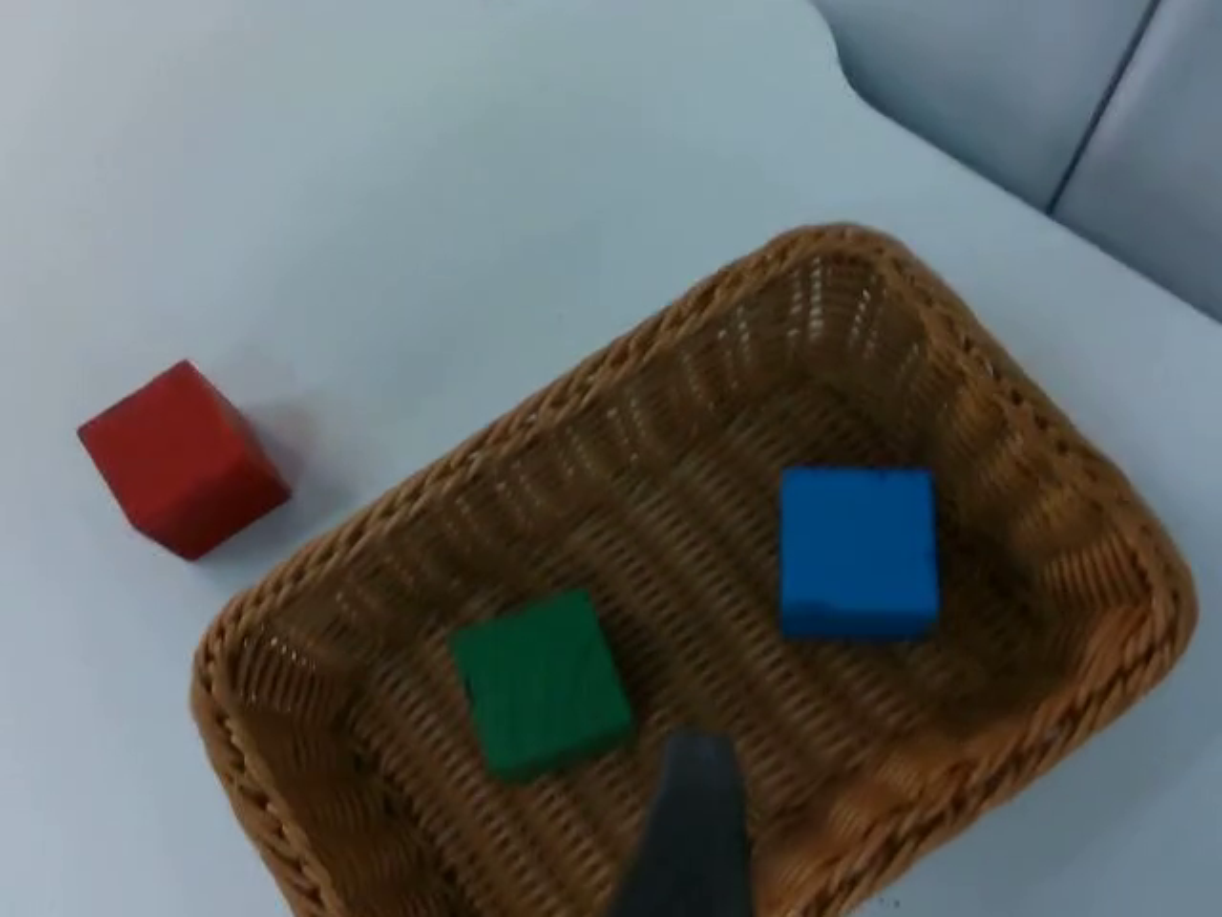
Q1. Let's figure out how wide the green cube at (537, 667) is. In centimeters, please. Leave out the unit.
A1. 5

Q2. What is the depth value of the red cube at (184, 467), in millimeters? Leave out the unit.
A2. 427

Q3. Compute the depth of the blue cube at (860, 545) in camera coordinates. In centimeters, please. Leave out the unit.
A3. 38

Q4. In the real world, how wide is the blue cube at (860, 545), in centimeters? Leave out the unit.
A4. 5

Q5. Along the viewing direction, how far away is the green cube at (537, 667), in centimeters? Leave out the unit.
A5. 38

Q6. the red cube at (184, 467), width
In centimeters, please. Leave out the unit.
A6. 5

